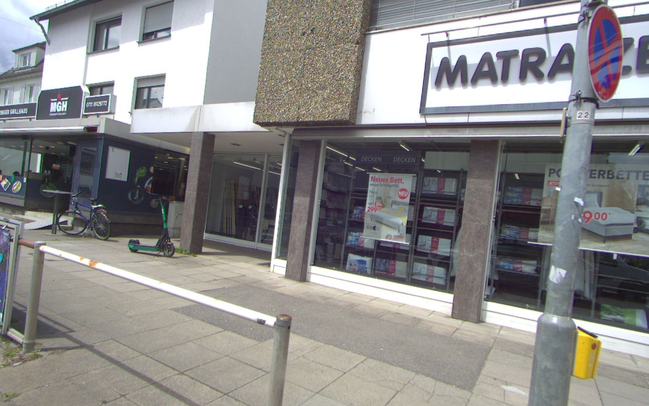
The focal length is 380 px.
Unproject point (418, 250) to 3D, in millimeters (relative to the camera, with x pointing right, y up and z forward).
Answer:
(1828, -882, 7420)

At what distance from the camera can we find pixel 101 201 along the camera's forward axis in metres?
10.4

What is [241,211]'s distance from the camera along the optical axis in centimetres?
1209

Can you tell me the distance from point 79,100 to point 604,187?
1293 centimetres

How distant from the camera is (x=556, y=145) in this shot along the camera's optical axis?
6.70 metres

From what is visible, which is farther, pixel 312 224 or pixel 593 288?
pixel 312 224

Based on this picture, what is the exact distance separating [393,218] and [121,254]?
597 centimetres

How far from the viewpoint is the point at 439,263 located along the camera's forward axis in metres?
7.14

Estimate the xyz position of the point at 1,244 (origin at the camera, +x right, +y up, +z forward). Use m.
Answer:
(-2.90, -0.36, 3.37)

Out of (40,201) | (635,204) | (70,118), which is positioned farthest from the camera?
(40,201)

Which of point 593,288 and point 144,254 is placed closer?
point 593,288

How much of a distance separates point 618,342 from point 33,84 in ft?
108

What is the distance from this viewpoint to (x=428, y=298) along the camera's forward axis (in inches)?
250

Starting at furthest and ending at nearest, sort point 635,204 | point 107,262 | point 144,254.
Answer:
point 144,254, point 107,262, point 635,204

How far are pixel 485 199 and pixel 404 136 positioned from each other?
1590 mm

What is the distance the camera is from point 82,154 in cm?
1097

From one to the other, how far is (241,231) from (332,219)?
4.50 meters

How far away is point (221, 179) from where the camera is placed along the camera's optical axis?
13181 millimetres

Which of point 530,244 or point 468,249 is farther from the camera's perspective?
point 530,244

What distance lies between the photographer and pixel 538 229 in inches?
247

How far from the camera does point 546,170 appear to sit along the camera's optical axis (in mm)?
6451

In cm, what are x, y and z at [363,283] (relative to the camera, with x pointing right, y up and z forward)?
(72, -142, 695)

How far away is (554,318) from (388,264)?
9.49 feet
